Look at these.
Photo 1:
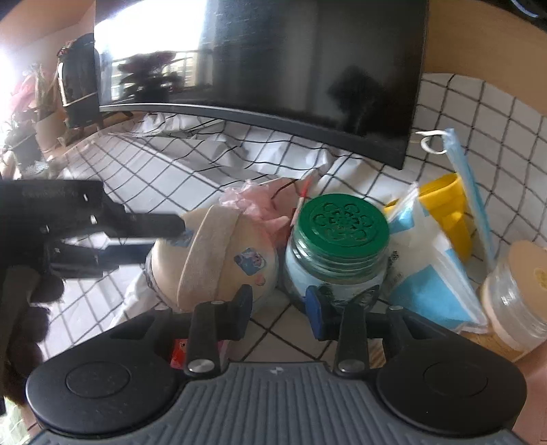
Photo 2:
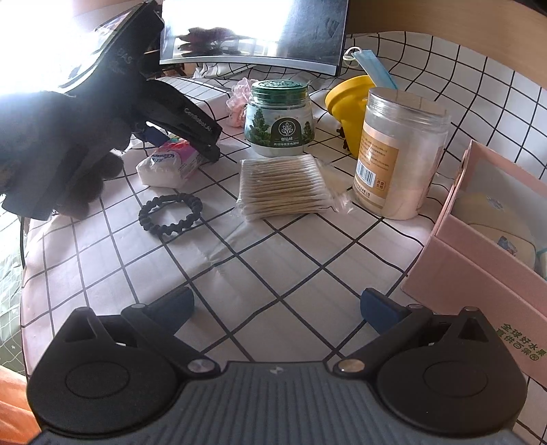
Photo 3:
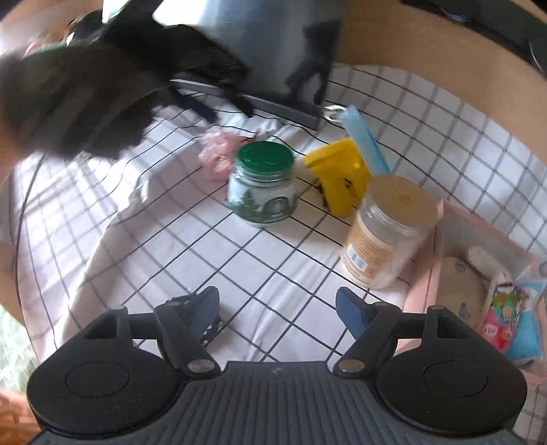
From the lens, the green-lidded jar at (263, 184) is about 26.7 cm away.
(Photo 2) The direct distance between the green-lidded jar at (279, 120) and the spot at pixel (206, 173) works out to 9.9 cm.
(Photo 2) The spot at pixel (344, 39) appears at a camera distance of 25.2 cm.
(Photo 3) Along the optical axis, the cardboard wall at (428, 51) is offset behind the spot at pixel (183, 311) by 15.1 cm.
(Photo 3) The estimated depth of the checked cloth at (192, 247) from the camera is 29.2 cm.
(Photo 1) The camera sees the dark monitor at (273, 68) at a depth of 22.6 cm.
